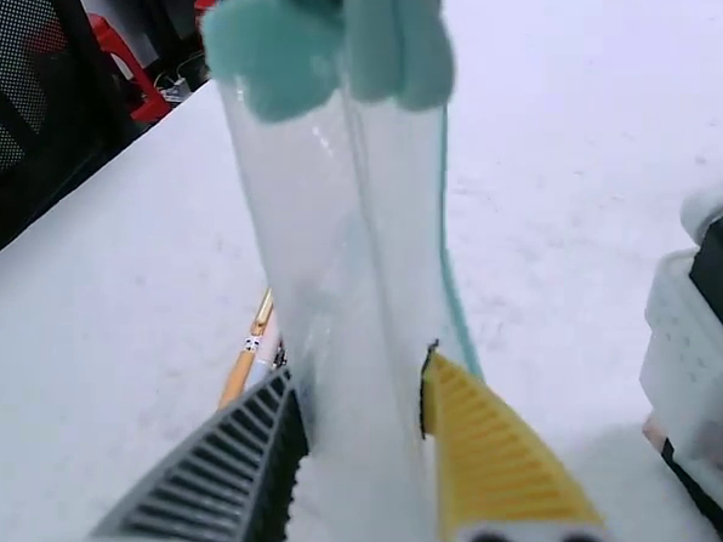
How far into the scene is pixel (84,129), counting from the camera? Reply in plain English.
From the lens, pixel (84,129) is about 666 mm away.

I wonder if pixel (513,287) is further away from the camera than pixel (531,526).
Yes

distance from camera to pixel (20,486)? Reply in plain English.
The image puts pixel (20,486) at a depth of 334 mm.

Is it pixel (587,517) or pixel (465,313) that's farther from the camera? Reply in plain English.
For pixel (587,517) versus pixel (465,313), the deeper object is pixel (465,313).

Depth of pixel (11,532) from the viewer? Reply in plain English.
Pixel (11,532) lies at roughly 314 mm from the camera.

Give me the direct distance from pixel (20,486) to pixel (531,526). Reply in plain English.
Measured point to point, pixel (20,486) and pixel (531,526) are 362 mm apart.

